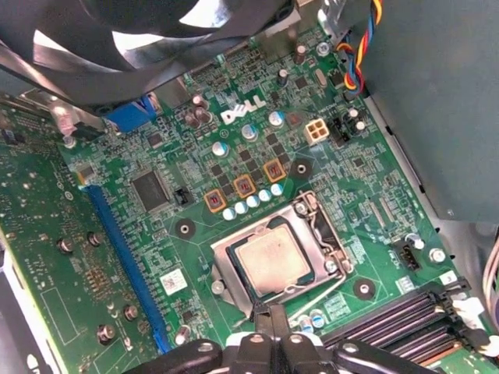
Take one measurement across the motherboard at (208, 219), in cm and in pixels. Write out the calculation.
Physical span ~ 18.5 cm
Edges: (21, 271), (399, 167)
Apparent span = sqrt((399 - 21)**2 + (271 - 167)**2) = 392 px
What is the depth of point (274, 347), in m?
0.109
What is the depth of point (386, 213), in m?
0.174
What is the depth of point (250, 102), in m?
0.181
